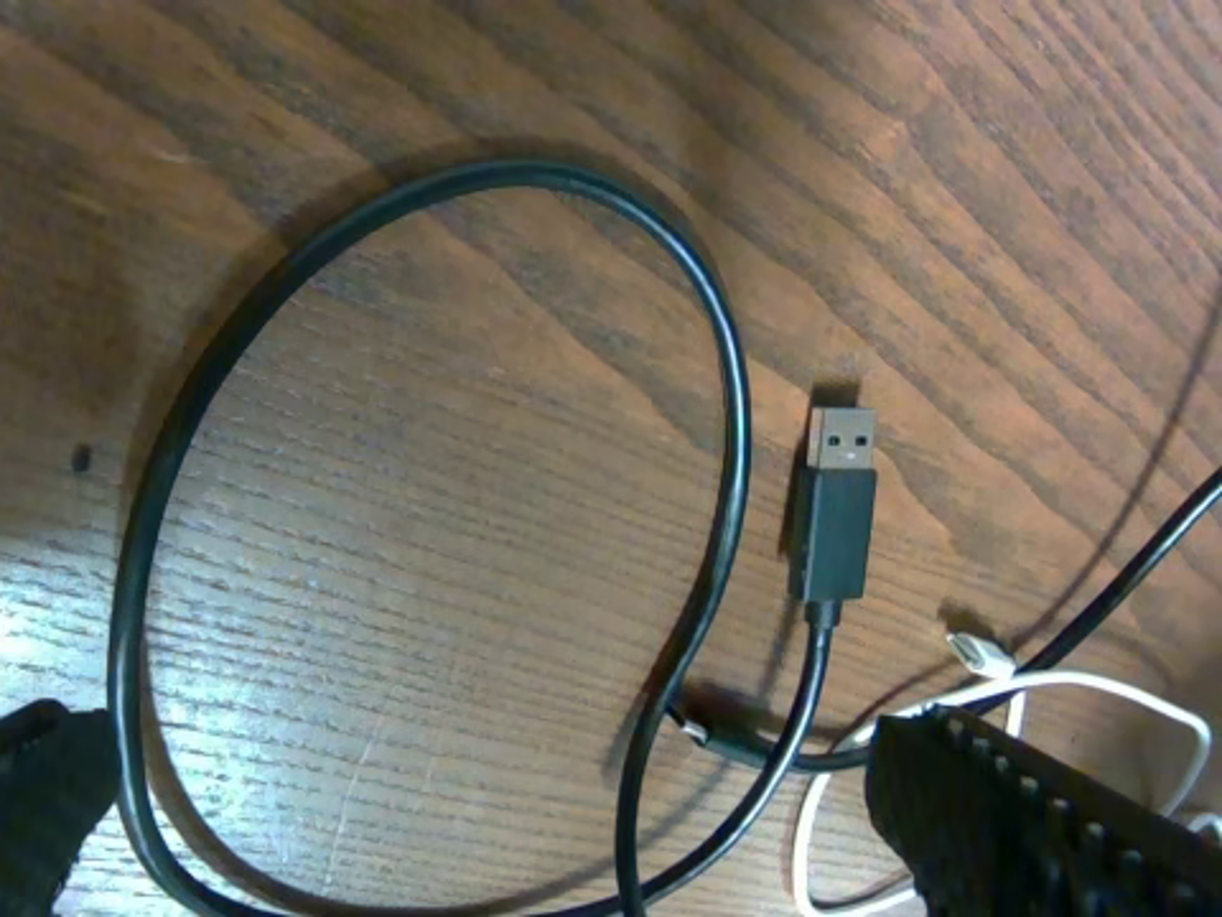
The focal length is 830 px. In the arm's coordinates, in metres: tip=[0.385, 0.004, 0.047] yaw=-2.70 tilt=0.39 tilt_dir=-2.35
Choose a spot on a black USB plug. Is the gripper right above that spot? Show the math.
Black USB plug: at (831, 526)
Going straight down, the gripper lands at: (375, 555)
Error right in the image ≈ 0.091 m
Error up in the image ≈ -0.003 m
Image right, in the arm's axes = (cos(yaw), sin(yaw)) = (cos(-2.70), sin(-2.70)) = (-0.904, -0.427)
Image up, in the arm's axes = (-sin(yaw), cos(yaw)) = (0.427, -0.904)
Move = error right × image right + error up × image up = 0.091 × (-0.904, -0.427) + (-0.003) × (0.427, -0.904) = (-0.084, -0.036) m
Goal = tip + move = (0.385, 0.004) + (-0.084, -0.036) = (0.301, -0.032) m
Distance to move = √((-0.084)² + (-0.036)²) = 0.091 m
Lined up (within 0.02 m)? 0.091 ≥ 0.02, so no
